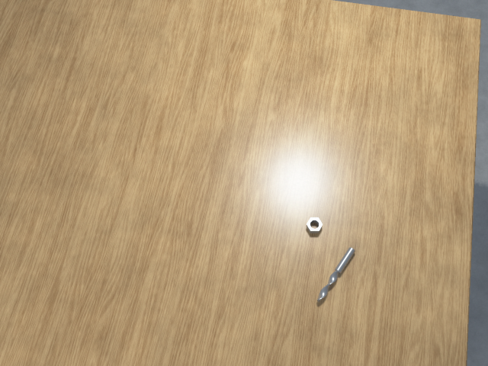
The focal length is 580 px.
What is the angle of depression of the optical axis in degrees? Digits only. 67
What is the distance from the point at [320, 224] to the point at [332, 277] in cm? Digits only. 7.5
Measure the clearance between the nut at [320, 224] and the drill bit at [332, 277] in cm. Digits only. 4.6
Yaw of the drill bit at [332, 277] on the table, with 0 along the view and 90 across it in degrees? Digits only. 40
